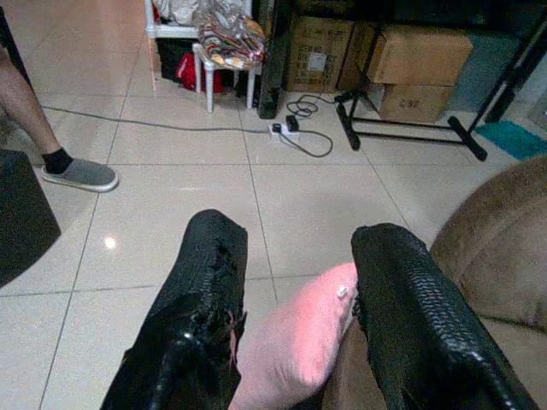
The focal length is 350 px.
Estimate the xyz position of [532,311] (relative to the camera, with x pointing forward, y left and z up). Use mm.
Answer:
(574, -424, -180)

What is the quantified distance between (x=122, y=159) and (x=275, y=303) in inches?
32.28

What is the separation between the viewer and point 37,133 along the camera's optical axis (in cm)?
112.8

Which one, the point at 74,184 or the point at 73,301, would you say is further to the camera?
the point at 74,184

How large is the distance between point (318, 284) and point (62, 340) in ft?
2.195

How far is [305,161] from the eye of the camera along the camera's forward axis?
146.6cm

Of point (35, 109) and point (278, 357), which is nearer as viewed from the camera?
point (278, 357)

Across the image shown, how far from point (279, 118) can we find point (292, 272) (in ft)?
2.855

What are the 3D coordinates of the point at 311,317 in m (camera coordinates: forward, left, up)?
(0.611, -0.065, -0.203)

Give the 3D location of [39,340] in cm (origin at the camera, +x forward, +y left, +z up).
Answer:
(86.2, 58.4, -34.3)

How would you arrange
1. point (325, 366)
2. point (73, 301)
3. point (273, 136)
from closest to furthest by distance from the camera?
point (325, 366) < point (73, 301) < point (273, 136)

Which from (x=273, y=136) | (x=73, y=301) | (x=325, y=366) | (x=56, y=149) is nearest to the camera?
(x=325, y=366)

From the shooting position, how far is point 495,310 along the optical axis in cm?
58.5

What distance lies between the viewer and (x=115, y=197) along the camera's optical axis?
3.937 ft

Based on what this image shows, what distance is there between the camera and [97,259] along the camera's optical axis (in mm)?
1027

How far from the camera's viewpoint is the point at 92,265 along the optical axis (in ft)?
3.324

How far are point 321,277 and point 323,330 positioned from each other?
0.123 metres

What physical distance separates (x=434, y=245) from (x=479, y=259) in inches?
3.31

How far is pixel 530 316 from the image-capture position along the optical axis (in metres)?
0.583

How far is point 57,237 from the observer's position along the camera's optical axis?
3.491ft

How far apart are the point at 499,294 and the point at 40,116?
132.5 centimetres

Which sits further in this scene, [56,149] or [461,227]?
[56,149]

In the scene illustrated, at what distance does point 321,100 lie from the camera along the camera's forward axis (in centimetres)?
185.0
